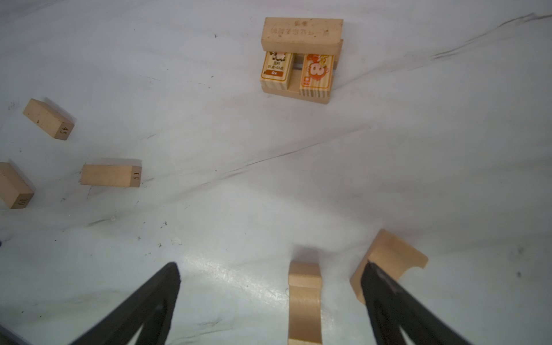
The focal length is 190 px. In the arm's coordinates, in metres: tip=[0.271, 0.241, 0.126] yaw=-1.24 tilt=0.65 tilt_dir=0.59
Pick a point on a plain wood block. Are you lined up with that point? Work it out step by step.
Plain wood block: pixel (54, 124)
Where the gripper would land if lowered straight down: (288, 232)
Gap right in the image ≈ -0.318 m
Gap up in the image ≈ 0.129 m
Image right, in the arm's axes = (cos(yaw), sin(yaw)) = (cos(-1.24), sin(-1.24)) = (0.325, -0.946)
Image up, in the arm's axes = (-sin(yaw), cos(yaw)) = (0.946, 0.325)
Move = gap right × image right + gap up × image up = -0.318 × (0.325, -0.946) + 0.129 × (0.946, 0.325) = (0.019, 0.343) m
Target = tip + move = (0.271, 0.241) + (0.019, 0.343) = (0.290, 0.584) m
Length of the move = √(0.019² + 0.343²) = 0.344 m
Lined up (within 0.02 m)? 0.344 ≥ 0.02, so no
